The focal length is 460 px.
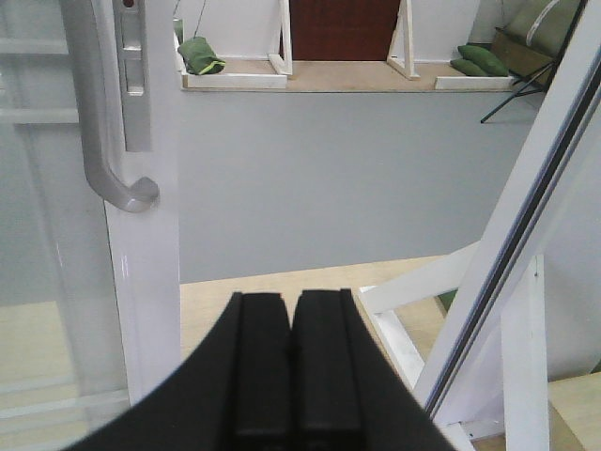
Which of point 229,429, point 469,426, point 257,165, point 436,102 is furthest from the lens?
point 436,102

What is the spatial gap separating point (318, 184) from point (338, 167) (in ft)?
0.625

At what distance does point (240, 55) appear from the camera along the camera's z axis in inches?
127.49

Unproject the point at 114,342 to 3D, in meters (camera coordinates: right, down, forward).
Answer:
(-0.248, 0.188, 0.645)

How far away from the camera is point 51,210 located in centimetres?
50.3

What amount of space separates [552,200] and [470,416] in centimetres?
61.3

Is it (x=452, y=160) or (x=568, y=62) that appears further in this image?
(x=452, y=160)

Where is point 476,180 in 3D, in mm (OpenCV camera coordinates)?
(855, -122, 2175)

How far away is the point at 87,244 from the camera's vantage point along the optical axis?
540 mm

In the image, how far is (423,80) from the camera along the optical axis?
318.4cm

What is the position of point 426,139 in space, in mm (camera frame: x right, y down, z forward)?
(716, -361, 2494)

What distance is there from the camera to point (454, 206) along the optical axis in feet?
6.507

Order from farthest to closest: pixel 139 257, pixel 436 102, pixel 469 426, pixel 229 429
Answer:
pixel 436 102, pixel 469 426, pixel 139 257, pixel 229 429

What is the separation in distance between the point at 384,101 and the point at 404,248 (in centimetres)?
142.2

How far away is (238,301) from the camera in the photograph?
0.356ft

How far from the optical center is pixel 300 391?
80 mm

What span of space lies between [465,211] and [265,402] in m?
2.009

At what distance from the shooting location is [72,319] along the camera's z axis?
1.957 feet

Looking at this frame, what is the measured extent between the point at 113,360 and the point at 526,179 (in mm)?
672

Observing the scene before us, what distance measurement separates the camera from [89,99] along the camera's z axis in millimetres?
387

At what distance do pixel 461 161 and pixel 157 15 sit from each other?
2147mm

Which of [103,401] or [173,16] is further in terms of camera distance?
[103,401]

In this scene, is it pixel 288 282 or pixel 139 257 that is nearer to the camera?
pixel 139 257
